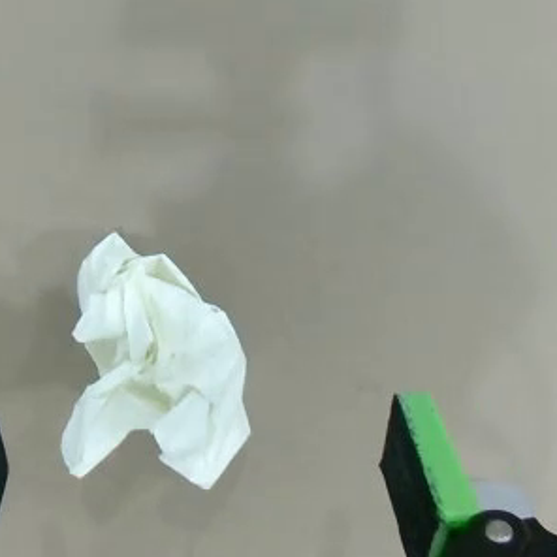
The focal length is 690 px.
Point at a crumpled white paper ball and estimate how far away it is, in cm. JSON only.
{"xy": [159, 382], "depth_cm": 16.9}
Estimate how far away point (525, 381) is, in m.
0.198
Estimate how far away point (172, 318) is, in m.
0.172
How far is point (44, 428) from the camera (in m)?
0.205
